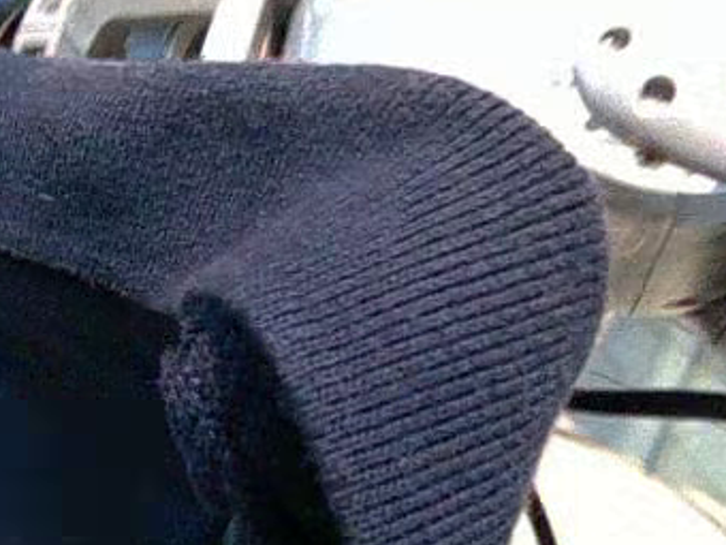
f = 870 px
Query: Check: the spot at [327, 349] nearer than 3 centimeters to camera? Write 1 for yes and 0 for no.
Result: 0
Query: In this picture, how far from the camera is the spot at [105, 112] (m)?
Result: 0.102 meters.
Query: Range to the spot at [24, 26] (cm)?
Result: 17.6 centimeters.
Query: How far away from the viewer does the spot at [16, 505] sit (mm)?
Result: 115 millimeters.
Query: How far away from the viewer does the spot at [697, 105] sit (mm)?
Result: 153 millimeters.
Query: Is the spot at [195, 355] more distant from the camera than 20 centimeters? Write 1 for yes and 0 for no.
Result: 0
